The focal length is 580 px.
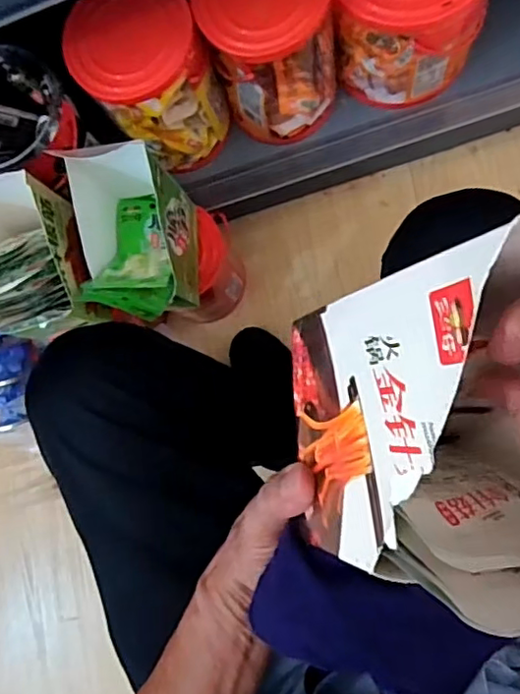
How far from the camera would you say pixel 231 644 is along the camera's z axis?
12.76 inches

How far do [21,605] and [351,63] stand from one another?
2.850 ft

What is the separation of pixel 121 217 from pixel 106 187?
3.7 centimetres

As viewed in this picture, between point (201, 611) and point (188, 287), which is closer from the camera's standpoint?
point (201, 611)

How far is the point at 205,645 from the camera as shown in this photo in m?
0.320

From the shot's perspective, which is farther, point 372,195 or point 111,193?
point 372,195

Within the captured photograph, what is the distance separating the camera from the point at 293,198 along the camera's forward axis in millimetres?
866

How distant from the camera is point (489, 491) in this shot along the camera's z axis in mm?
222

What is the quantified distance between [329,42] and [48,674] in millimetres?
940

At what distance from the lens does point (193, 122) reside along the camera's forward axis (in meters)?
0.666

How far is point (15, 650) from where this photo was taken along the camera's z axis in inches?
34.12

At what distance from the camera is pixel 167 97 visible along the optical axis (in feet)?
1.906

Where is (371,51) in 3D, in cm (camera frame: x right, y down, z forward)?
(11.6, -31.0, 61.3)

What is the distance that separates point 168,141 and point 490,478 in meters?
0.545

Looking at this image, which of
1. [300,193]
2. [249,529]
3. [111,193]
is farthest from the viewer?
[300,193]

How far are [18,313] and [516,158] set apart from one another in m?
0.715

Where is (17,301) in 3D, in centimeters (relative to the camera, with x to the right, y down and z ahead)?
(-26.5, -5.0, 63.3)

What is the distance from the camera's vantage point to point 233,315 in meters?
0.893

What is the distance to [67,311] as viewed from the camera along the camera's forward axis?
603 millimetres

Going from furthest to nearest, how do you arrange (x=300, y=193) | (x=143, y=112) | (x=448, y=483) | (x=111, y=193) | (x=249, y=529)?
(x=300, y=193), (x=111, y=193), (x=143, y=112), (x=249, y=529), (x=448, y=483)

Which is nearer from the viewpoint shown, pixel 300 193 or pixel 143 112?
pixel 143 112

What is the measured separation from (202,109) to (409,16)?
0.741 feet

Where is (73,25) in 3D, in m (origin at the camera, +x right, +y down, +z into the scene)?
(-0.183, -0.316, 0.570)
